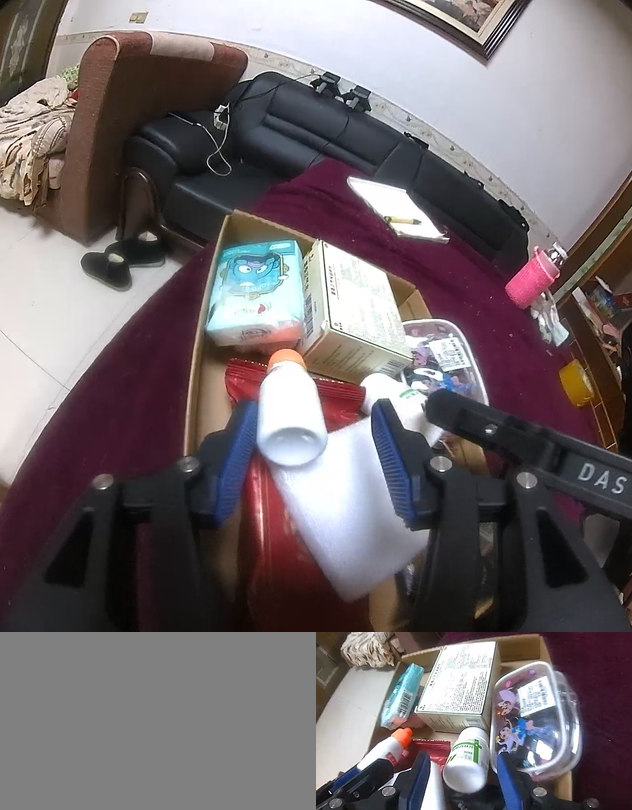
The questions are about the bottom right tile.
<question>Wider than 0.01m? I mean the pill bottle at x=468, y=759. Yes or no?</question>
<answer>Yes.</answer>
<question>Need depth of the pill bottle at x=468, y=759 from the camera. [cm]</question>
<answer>Roughly 13.7cm from the viewpoint.</answer>
